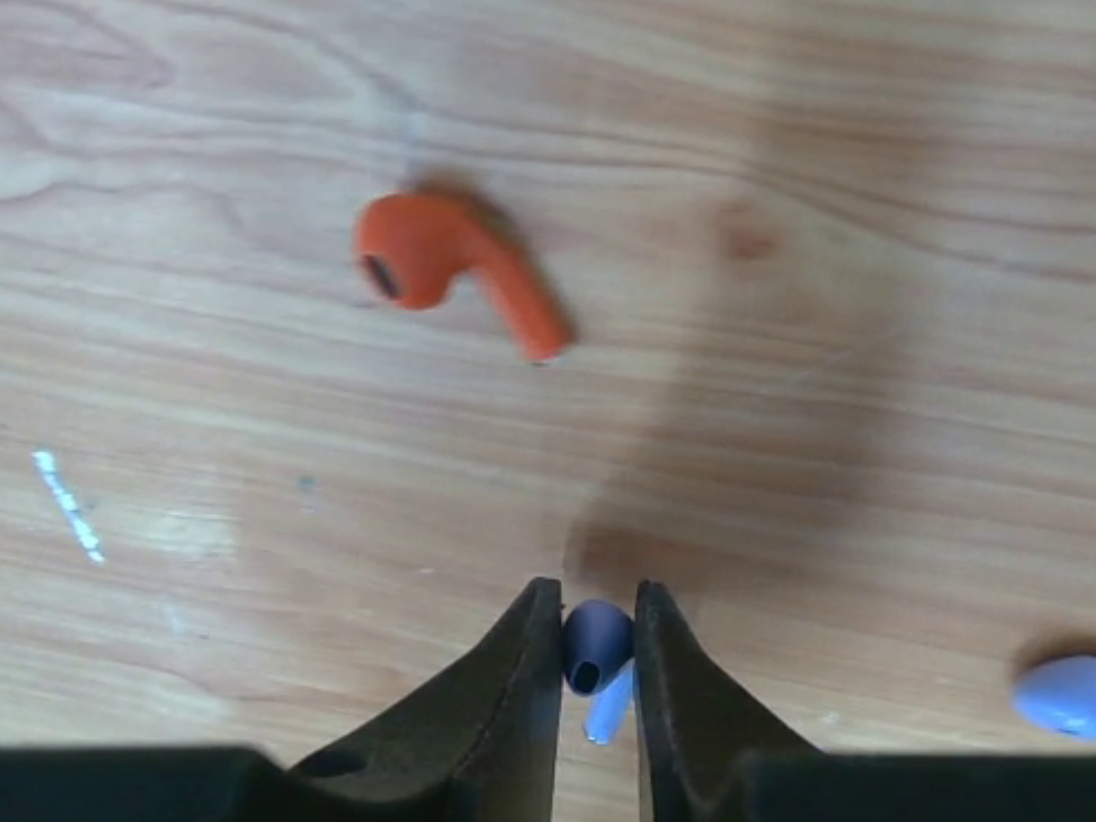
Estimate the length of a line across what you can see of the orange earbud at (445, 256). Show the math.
Actual span ~ 3.0 cm
Edges: (359, 219), (555, 304)
Apparent span = sqrt((555 - 359)**2 + (304 - 219)**2) = 214 px
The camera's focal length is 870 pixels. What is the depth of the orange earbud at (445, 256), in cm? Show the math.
Distance = focal length * actual span / apparent span = 870 * 3.0 / 214 = 12.2 cm
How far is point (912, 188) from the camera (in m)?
0.11
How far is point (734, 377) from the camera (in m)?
0.13
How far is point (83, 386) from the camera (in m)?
0.15
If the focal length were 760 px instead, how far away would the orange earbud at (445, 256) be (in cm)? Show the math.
Distance = focal length * actual span / apparent span = 760 * 3.0 / 214 = 10.7 cm
